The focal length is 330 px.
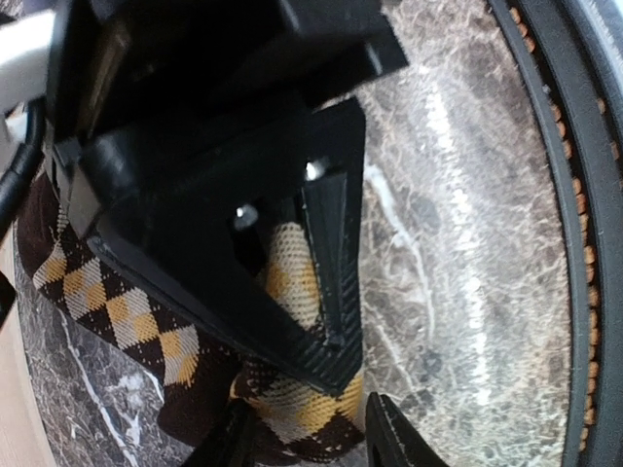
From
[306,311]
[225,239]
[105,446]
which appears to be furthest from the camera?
[105,446]

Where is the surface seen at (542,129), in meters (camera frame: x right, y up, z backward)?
(0.096, 0.042, -0.106)

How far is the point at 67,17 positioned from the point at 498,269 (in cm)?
13.5

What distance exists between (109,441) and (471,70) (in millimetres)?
249

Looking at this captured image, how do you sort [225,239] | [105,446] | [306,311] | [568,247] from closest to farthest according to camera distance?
[225,239]
[306,311]
[568,247]
[105,446]

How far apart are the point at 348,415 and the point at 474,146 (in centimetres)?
10.4

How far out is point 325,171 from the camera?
0.249 feet

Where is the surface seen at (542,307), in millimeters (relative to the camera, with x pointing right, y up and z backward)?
(92, -28, -104)

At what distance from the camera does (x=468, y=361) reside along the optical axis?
0.109 metres

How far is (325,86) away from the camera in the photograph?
65 mm

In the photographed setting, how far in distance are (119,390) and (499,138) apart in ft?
0.664

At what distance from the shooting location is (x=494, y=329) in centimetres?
10.7

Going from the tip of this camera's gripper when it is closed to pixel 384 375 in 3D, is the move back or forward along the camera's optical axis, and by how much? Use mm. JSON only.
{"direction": "forward", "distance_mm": 22}

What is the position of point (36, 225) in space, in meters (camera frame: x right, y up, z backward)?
(-0.136, 0.005, -0.133)

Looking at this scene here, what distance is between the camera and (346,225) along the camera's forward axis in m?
0.085

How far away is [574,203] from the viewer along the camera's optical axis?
10.2 centimetres

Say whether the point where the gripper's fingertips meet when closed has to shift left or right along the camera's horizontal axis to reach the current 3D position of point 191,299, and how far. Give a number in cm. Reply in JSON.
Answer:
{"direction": "left", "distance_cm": 2.3}

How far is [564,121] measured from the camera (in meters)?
0.108

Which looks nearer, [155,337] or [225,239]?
[225,239]

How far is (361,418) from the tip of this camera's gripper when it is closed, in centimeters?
1.9

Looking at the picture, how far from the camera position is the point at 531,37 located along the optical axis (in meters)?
0.109

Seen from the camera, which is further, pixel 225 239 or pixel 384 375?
pixel 384 375

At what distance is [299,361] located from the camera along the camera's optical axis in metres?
0.078

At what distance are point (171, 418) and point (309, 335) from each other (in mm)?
72

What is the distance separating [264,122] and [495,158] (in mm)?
94

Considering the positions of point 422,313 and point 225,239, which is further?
point 422,313

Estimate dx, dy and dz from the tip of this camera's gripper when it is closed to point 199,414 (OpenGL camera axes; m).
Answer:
(-0.040, -0.010, -0.011)
